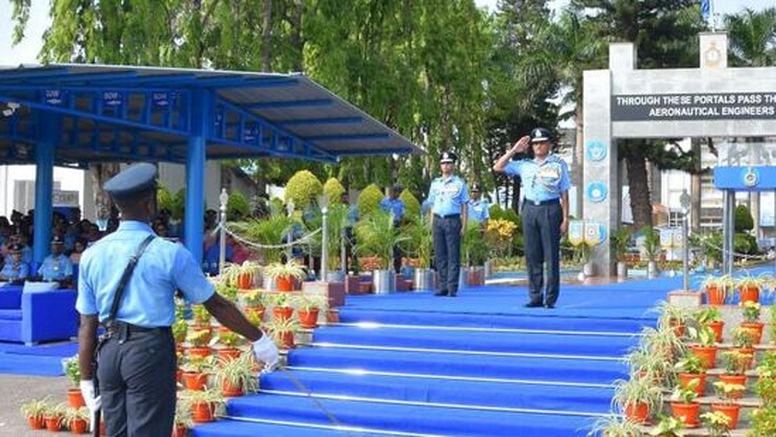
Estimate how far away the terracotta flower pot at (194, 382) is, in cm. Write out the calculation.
Endpoints: (182, 380), (207, 380)
Actual size ≈ 21.1 cm
Apparent size = 207 − 182 = 25 px
Focal length ≈ 1000 px
Depth = focal length × actual size / apparent size = 1000 × 21.1 / 25 = 844.0 cm
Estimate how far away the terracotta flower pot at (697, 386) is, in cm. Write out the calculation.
Endpoints: (678, 377), (706, 377)
Actual size ≈ 20.2 cm
Apparent size = 706 − 678 = 28 px
Depth = focal length × actual size / apparent size = 1000 × 20.2 / 28 = 721.4 cm
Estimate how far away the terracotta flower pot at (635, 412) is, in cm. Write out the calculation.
Endpoints: (624, 412), (649, 412)
Actual size ≈ 17.5 cm
Apparent size = 649 − 624 = 25 px
Depth = focal length × actual size / apparent size = 1000 × 17.5 / 25 = 700.0 cm
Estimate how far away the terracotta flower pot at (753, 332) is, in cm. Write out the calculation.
Endpoints: (739, 326), (764, 326)
Actual size ≈ 20.2 cm
Apparent size = 764 − 739 = 25 px
Depth = focal length × actual size / apparent size = 1000 × 20.2 / 25 = 808.0 cm
